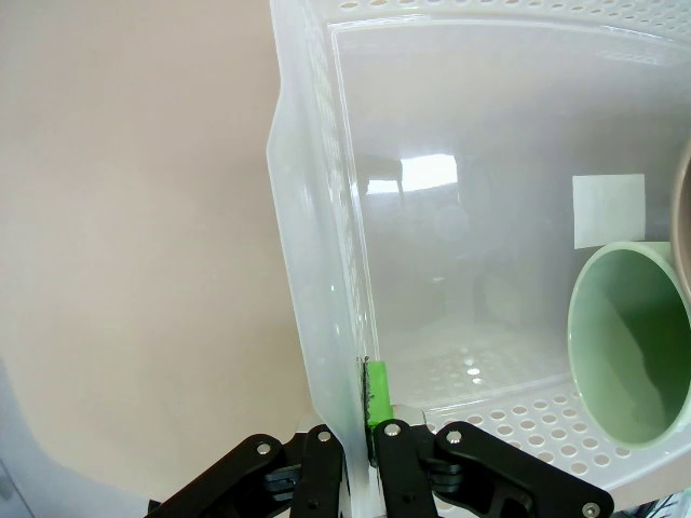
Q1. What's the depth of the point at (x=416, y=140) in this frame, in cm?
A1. 19.9 centimetres

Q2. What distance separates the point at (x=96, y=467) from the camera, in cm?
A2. 31.4 centimetres

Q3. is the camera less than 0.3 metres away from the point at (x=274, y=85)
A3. Yes

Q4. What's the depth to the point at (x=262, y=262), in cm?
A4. 22.4 centimetres

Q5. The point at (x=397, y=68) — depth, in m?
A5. 0.190 metres

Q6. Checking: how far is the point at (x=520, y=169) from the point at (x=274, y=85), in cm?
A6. 14.5 centimetres

